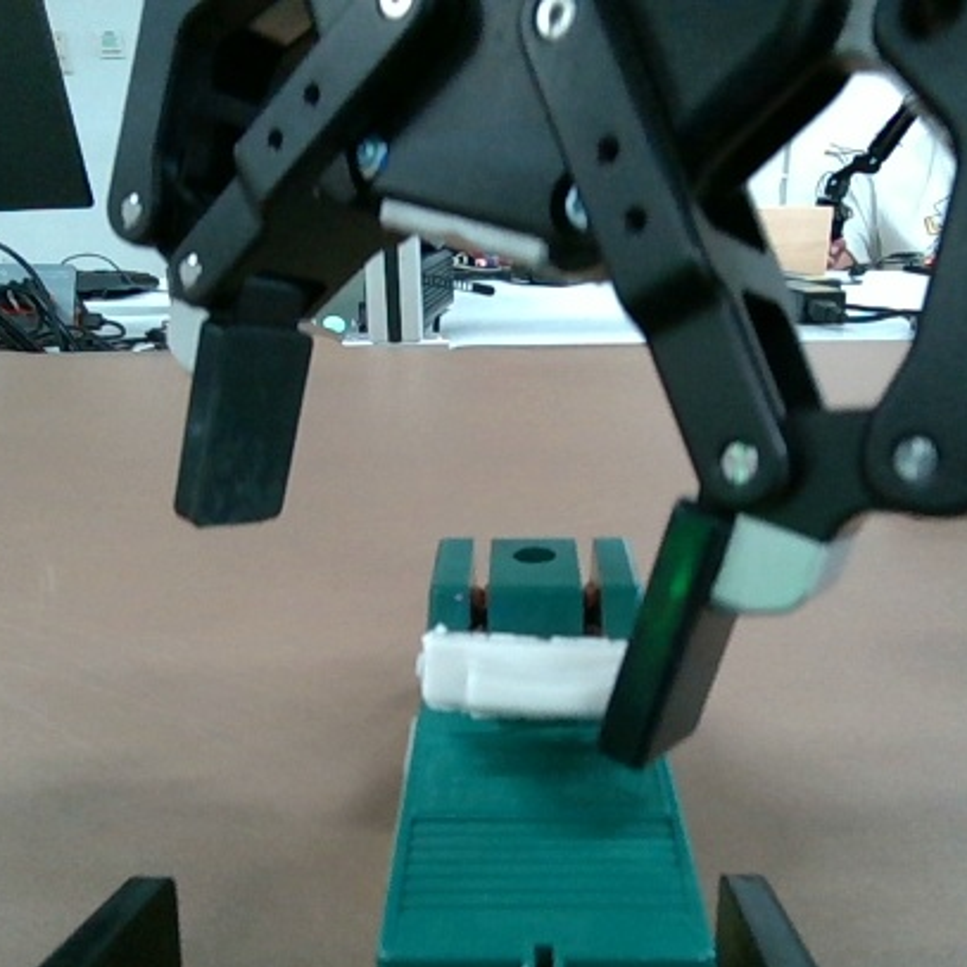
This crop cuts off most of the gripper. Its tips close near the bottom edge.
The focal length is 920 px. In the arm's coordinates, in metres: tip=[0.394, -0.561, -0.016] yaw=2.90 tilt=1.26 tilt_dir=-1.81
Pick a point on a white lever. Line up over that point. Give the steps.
White lever: at (514, 678)
Where the gripper would land: (450, 928)
Gap right in the picture: about 0.011 m
Gap up in the picture: about 0.004 m
Picture right, in the arm's axes = (cos(yaw), sin(yaw)) = (cos(2.90), sin(2.90)) = (-0.971, 0.239)
Picture up, in the arm's axes = (-sin(yaw), cos(yaw)) = (-0.239, -0.971)
Move = gap right * picture right + gap up * picture up = 0.011 * (-0.971, 0.239) + 0.004 * (-0.239, -0.971) = (-0.012, -0.001) m
New position = tip + move = (0.394, -0.561) + (-0.012, -0.001) = (0.382, -0.562) m
Distance to move = sqrt((-0.012)^2 + (-0.001)^2) = 0.012 m
Lined up before moving (within 0.02 m)? 0.012 < 0.02, so yes
